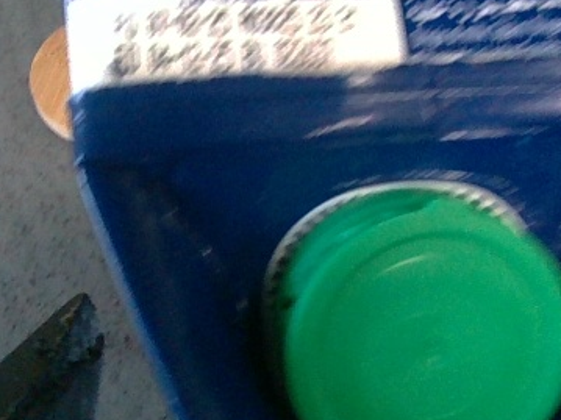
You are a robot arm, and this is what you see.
distance from camera to the surface at (28, 231)?
Somewhere near 285 mm.
Length of the straight line joining the surface at (433, 244) and the surface at (28, 231)?
approx 264 mm
The surface at (55, 392) — depth?
Approximately 79 mm.
What's the z-distance of the surface at (158, 322) from the camera?
That's 57 mm.
Range to the surface at (433, 244)?
Close to 56 mm.
How far back from the lens is the surface at (283, 200)?
It's about 60 mm away.
how far away is the surface at (436, 189) from the camera in this shot
About 61 mm.
From where this photo was taken, how far away is the surface at (235, 295)?
62 mm from the camera.
